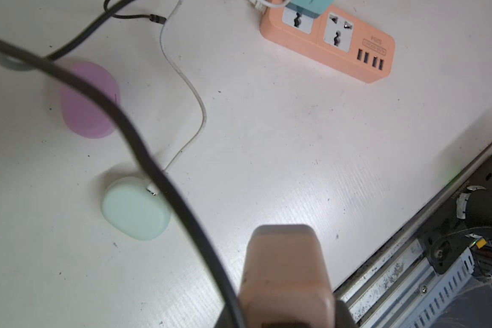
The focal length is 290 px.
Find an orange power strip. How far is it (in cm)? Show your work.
Location: (335, 39)
Endpoints: (269, 8), (392, 63)
Size in the image = sqrt((392 - 269)^2 + (63 - 8)^2) = 135 px
True size ≈ 15.5 cm
Distance = focal length * true size / size in the image = 290 * 15.5 / 135 = 33.3 cm
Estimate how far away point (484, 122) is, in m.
0.443
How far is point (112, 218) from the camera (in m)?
0.247
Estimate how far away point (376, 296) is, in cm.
36.1
